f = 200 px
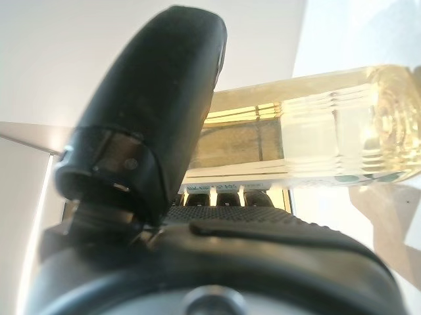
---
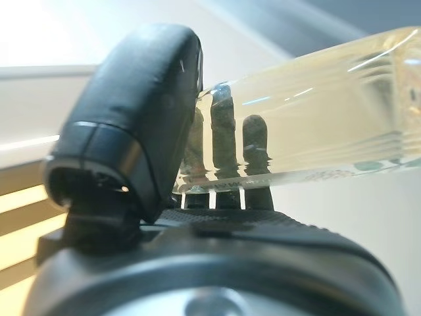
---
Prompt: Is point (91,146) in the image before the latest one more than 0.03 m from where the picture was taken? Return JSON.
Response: {"answer": true}

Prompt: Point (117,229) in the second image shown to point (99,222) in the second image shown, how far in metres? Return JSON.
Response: {"answer_m": 0.005}

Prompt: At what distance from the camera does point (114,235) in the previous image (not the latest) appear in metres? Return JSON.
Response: {"answer_m": 0.054}

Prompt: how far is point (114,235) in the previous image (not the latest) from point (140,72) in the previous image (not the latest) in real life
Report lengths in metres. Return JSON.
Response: {"answer_m": 0.046}

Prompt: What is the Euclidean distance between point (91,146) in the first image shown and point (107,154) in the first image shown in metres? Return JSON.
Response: {"answer_m": 0.005}

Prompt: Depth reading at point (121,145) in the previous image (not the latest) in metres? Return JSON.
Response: {"answer_m": 0.049}

